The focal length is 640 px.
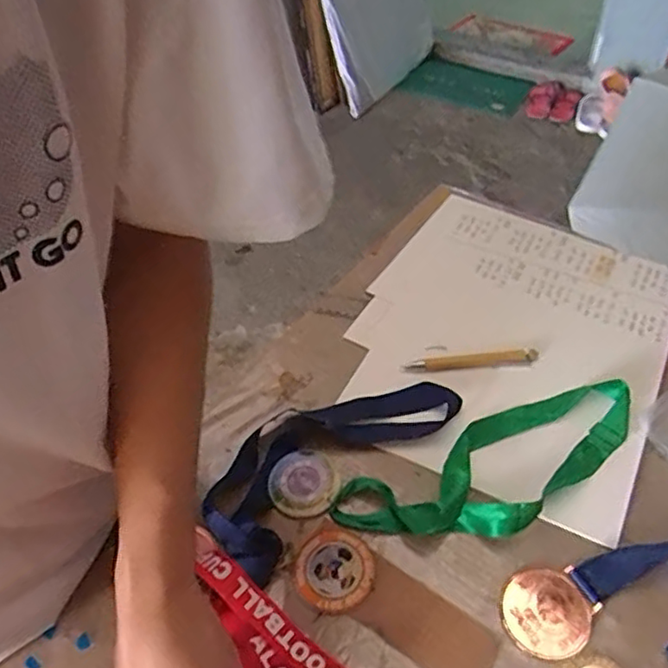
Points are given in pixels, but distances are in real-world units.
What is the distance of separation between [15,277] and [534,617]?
15.96 inches

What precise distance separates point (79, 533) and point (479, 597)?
292mm

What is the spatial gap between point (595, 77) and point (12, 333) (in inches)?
100.41

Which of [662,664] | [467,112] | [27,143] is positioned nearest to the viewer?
[27,143]

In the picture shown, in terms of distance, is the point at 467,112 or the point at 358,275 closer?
the point at 358,275

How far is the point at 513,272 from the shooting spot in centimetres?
70.1

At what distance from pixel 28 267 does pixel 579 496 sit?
1.464ft

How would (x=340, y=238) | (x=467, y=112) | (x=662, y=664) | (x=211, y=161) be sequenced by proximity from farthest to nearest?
(x=467, y=112), (x=340, y=238), (x=662, y=664), (x=211, y=161)

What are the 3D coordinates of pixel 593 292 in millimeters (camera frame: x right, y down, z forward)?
(276, -44, 673)

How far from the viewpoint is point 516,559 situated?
19.37 inches

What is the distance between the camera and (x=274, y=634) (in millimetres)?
465

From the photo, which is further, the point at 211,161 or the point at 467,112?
the point at 467,112

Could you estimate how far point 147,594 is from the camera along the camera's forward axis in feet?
1.28

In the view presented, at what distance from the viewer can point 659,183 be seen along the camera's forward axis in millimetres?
1241

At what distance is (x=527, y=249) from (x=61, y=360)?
55.2 centimetres

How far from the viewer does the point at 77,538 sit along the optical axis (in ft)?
1.48

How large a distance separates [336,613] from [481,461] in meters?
0.17

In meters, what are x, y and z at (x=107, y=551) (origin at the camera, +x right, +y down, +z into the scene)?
(-0.178, 0.171, 0.507)

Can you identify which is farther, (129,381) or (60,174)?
(129,381)

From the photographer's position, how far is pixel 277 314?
1.72 meters

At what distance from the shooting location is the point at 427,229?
776mm

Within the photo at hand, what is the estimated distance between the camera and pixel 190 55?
0.891 ft

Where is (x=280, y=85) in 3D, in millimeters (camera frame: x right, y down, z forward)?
(-24, -113, 285)
